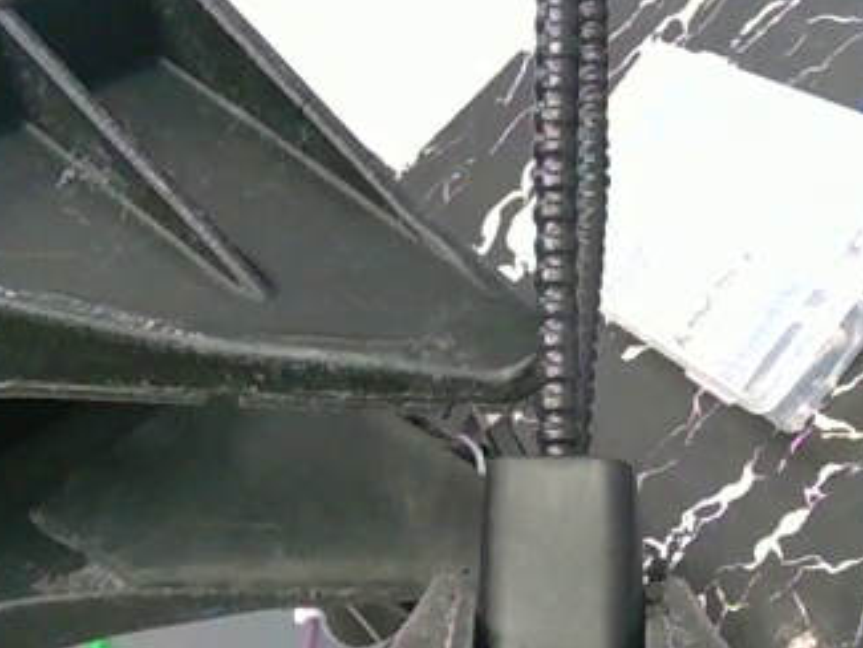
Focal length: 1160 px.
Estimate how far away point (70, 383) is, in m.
0.130
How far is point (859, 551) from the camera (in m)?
0.465
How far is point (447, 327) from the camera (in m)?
0.135
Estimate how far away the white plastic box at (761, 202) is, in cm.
52.9
